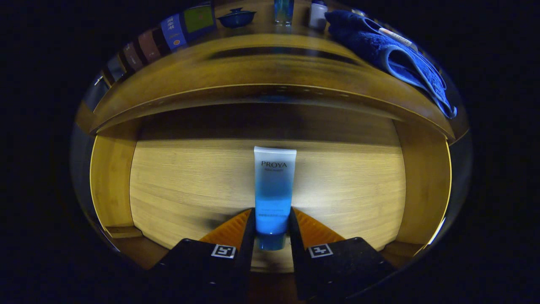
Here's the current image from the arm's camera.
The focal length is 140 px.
Set the gripper width for the tube: how wide is it?
35 millimetres

Which of these is closer to the viewer: the open drawer or the tube?
the tube

